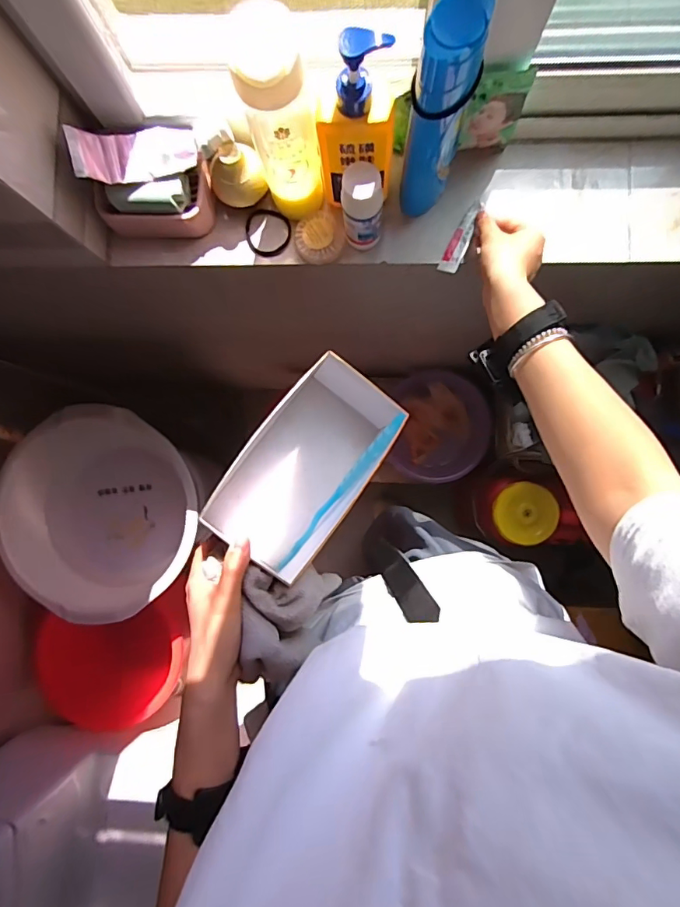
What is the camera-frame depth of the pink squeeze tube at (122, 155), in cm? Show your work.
Edge pixels: (69, 155), (198, 156)
Actual span across the line of sight ≈ 13.0 cm
Span in the image = sqrt((198 - 69)^2 + (156 - 155)^2) = 129 px
Focal length ≈ 480 px
Depth = focal length * actual span / span in the image = 480 * 13.0 / 129 = 48.4 cm
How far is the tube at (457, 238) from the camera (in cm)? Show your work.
Edge pixels: (480, 202), (445, 273)
Actual span across the line of sight ≈ 8.7 cm
Span in the image = sqrt((480 - 445)^2 + (273 - 202)^2) = 79 px
Depth = focal length * actual span / span in the image = 480 * 8.7 / 79 = 52.9 cm
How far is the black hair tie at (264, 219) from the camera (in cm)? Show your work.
Edge pixels: (267, 208), (267, 259)
Actual span across the line of sight ≈ 5.9 cm
Span in the image = 259 - 208 = 51 px
Depth = focal length * actual span / span in the image = 480 * 5.9 / 51 = 55.5 cm
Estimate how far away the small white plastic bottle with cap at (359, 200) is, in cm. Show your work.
Edge pixels: (362, 161), (362, 251)
Actual span across the line of sight ≈ 9.3 cm
Span in the image = 251 - 161 = 90 px
Depth = focal length * actual span / span in the image = 480 * 9.3 / 90 = 49.6 cm
